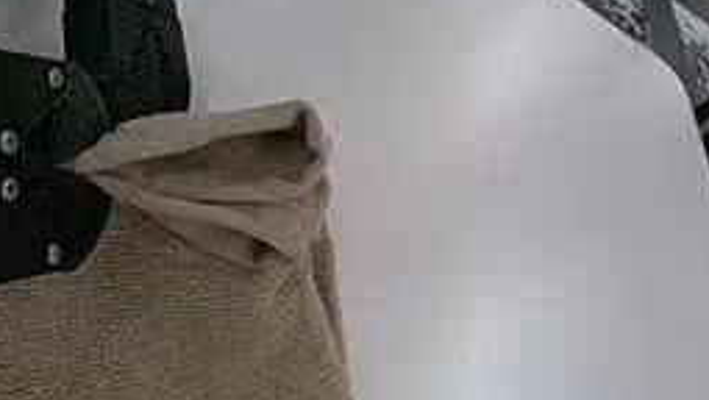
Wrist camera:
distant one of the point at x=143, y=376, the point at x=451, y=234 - the point at x=451, y=234
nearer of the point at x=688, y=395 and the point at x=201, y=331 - the point at x=201, y=331
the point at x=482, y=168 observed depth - 42 cm
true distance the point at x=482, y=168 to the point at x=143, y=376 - 27 cm
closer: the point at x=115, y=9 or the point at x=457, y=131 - the point at x=115, y=9
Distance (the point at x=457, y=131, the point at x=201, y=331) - 25 cm
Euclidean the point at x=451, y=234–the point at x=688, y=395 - 19 cm
